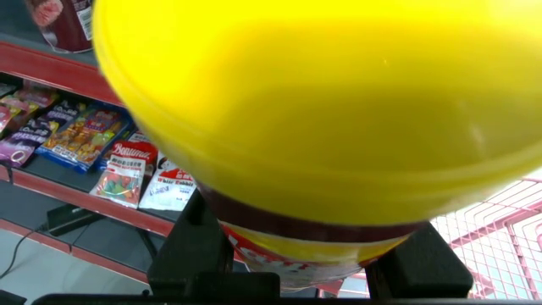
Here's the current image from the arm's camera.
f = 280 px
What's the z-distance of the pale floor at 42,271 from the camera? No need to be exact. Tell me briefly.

Measured from the camera, the pale floor at 42,271 is 42 in away.

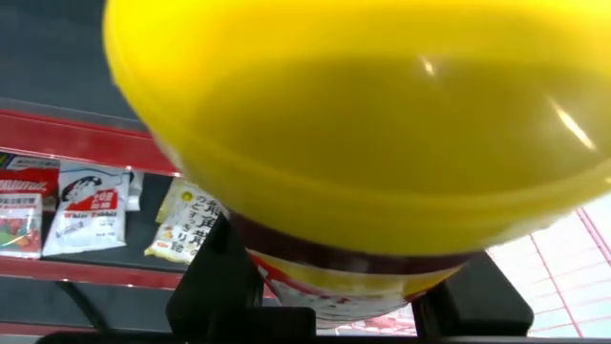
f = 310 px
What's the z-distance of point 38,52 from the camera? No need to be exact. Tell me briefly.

Measured from the camera, point 38,52 is 13 in away.

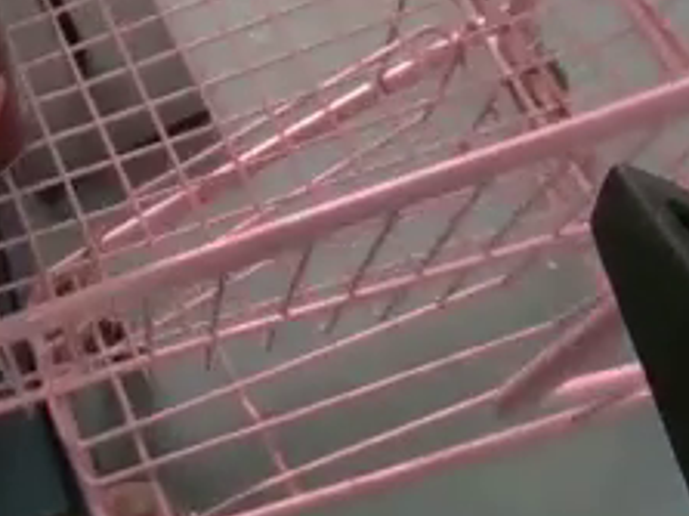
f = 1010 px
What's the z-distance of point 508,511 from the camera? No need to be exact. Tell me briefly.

Measured from the camera, point 508,511 is 40 in away.

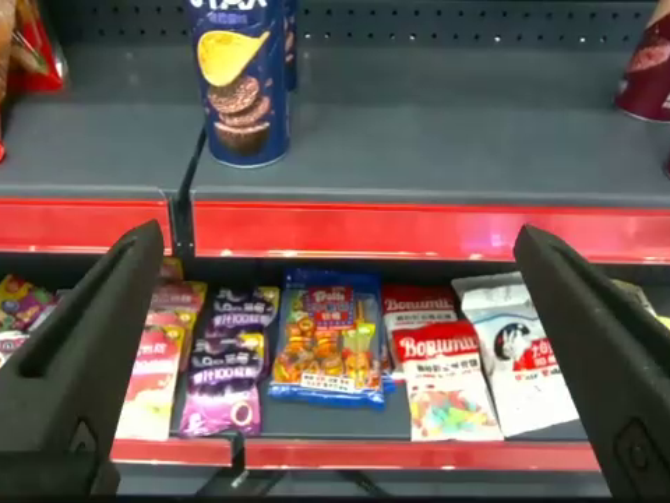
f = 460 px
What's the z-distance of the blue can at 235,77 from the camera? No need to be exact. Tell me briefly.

Measured from the camera, the blue can at 235,77 is 12 in away.

